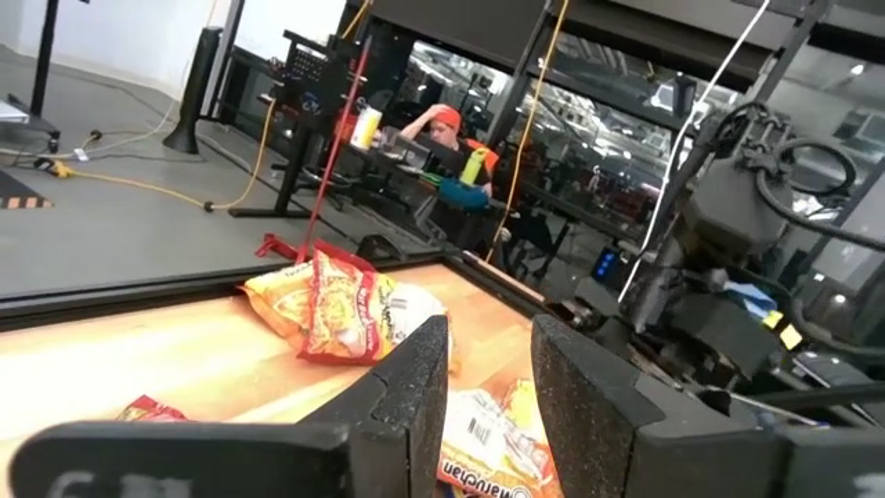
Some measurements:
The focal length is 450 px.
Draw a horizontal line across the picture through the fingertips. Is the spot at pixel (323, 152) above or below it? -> The spot at pixel (323, 152) appears above the fingertips in the picture.
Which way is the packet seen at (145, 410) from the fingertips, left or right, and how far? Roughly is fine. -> Roughly 20 cm to the left for the packet seen at (145, 410).
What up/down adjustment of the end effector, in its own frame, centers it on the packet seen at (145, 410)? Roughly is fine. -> Target offset 13 cm down.
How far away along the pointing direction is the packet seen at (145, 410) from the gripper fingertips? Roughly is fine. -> 13 cm along the approach axis.
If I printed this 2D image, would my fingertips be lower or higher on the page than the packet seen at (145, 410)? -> In the 2D image, the fingertips appear higher than the packet seen at (145, 410).
